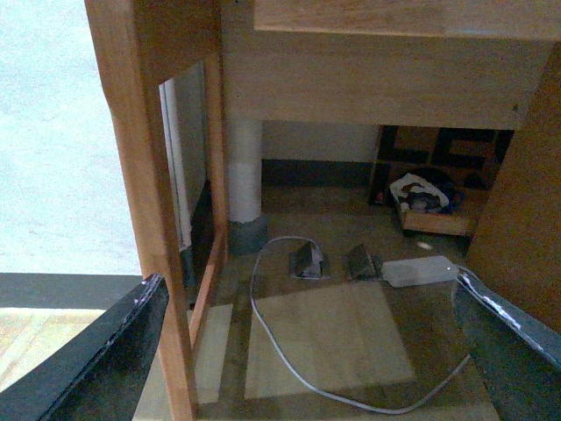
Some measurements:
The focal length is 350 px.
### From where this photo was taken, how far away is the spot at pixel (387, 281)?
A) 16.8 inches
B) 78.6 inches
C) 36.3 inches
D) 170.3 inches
C

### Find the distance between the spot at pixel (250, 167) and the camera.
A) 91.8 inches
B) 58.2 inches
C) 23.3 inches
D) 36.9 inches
D

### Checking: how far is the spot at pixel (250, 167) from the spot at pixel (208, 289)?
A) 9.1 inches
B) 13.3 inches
B

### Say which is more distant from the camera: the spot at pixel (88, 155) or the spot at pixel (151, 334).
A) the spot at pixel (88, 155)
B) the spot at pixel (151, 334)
A

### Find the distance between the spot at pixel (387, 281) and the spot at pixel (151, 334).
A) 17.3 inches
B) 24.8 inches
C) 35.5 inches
C

